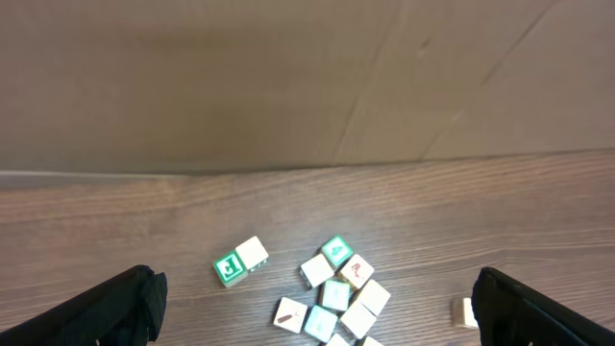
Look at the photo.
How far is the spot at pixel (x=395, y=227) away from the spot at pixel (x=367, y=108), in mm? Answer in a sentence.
As the crow flies, the spot at pixel (x=395, y=227) to the spot at pixel (x=367, y=108) is 183 millimeters.
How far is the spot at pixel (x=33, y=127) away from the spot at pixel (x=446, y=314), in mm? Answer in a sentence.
As the crow flies, the spot at pixel (x=33, y=127) to the spot at pixel (x=446, y=314) is 532 millimeters.
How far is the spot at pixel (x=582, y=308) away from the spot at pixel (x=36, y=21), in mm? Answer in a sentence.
As the crow flies, the spot at pixel (x=582, y=308) to the spot at pixel (x=36, y=21) is 674 millimeters.
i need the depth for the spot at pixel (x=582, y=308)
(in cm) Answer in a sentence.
Seen from the camera, the spot at pixel (x=582, y=308) lies at a depth of 42 centimeters.
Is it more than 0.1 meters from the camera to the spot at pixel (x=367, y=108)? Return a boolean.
true
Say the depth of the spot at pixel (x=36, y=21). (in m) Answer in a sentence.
In this image, the depth of the spot at pixel (x=36, y=21) is roughly 0.22 meters.
